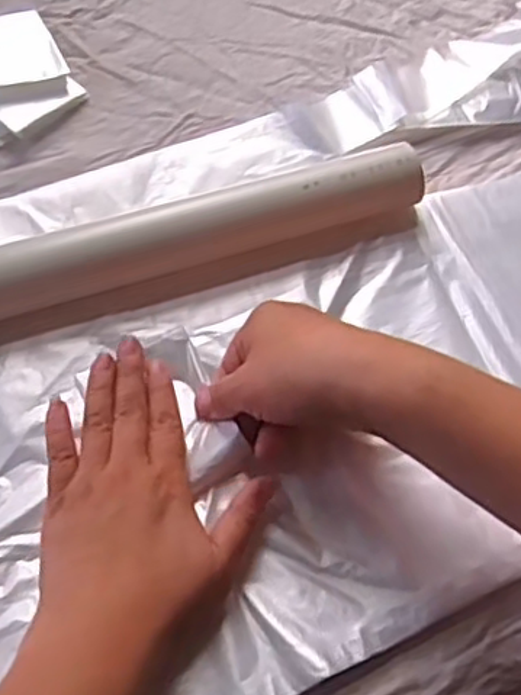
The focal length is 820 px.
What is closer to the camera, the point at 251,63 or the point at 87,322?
the point at 87,322

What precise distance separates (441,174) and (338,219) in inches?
3.69

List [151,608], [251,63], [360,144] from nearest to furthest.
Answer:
1. [151,608]
2. [360,144]
3. [251,63]

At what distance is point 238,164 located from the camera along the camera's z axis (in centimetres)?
50.7

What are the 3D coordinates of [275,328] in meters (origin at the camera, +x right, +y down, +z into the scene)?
(0.007, -0.010, 0.395)

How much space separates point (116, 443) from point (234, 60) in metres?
0.30

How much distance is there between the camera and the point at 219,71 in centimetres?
55.4

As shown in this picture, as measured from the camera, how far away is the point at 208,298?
472 millimetres

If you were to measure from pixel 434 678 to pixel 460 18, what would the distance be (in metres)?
0.45

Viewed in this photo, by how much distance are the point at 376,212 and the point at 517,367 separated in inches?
4.71

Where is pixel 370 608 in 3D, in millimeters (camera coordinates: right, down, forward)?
(52, 120, 402)

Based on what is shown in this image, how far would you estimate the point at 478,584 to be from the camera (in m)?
0.41

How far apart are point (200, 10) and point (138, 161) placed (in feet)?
0.53

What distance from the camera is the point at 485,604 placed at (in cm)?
41.4

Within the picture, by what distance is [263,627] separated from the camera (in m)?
0.40

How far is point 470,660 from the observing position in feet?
1.32

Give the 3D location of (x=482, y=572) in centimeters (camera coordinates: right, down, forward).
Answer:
(10.7, 10.6, 41.0)

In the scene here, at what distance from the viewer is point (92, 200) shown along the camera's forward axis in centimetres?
49.1

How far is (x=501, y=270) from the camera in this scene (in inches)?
19.06

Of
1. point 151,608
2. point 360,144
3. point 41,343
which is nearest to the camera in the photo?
point 151,608

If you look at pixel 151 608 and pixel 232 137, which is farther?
pixel 232 137

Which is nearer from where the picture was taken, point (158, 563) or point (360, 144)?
point (158, 563)

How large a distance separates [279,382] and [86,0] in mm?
371
